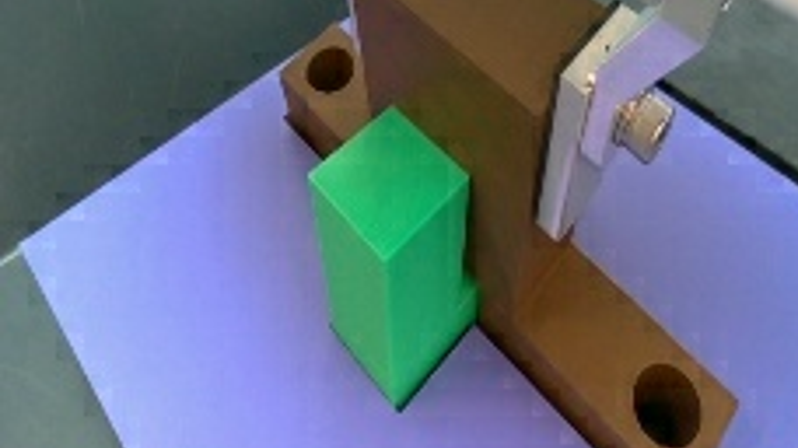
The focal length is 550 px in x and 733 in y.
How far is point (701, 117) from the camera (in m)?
0.324
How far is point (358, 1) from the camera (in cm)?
14.0
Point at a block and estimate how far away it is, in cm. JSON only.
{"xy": [390, 208], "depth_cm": 13.5}
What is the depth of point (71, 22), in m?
0.251
